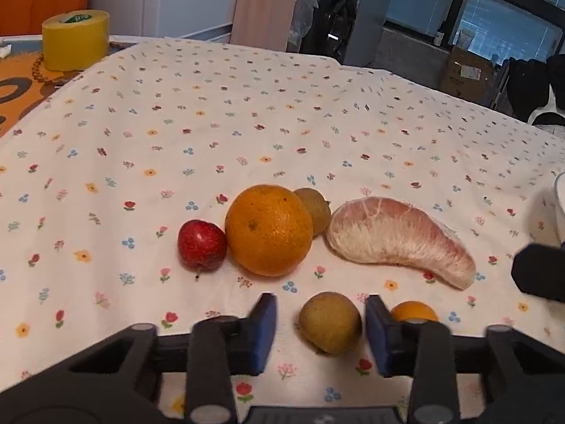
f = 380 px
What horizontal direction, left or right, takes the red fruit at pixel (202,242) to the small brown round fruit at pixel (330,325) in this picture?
right
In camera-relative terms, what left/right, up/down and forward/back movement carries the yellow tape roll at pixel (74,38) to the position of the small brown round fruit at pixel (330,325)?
256 mm to the right; 223 mm down; 145 mm back
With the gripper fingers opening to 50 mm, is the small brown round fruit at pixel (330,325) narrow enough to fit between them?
yes
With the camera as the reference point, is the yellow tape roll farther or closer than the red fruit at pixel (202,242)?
farther
